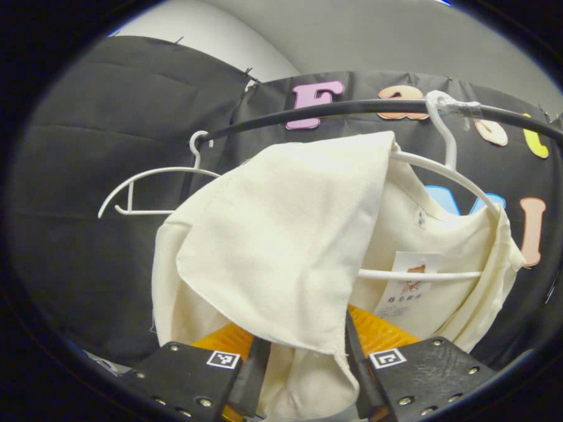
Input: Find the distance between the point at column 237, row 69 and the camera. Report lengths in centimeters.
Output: 94.1 cm
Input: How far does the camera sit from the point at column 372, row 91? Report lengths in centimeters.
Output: 70.9 cm
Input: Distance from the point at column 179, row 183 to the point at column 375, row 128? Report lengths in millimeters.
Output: 930 mm
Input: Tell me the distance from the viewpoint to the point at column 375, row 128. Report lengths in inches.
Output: 27.6 in
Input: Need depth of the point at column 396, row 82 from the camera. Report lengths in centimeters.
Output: 64.8 cm
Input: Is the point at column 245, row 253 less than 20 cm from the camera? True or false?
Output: true
